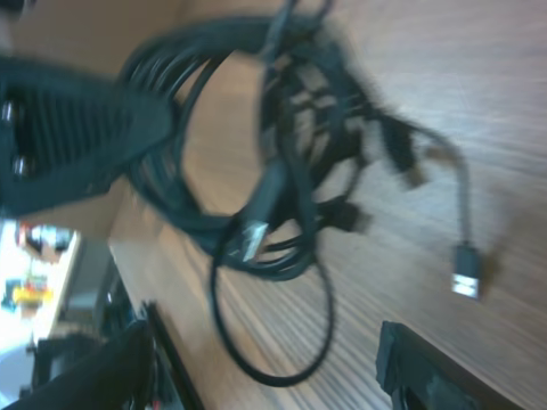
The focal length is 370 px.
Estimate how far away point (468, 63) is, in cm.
24.7
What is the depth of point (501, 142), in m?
0.219
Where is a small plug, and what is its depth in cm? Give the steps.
Pixel: (468, 265)
Opposite edges: (465, 296), (469, 245)
Size in the image = sqrt((469 - 465)^2 + (296 - 245)^2) = 51 px
Physical size ≈ 3.0 cm
Distance from the camera = focal length * physical size / size in the image = 370 * 3.0 / 51 = 21.8 cm
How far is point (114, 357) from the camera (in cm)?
7.1
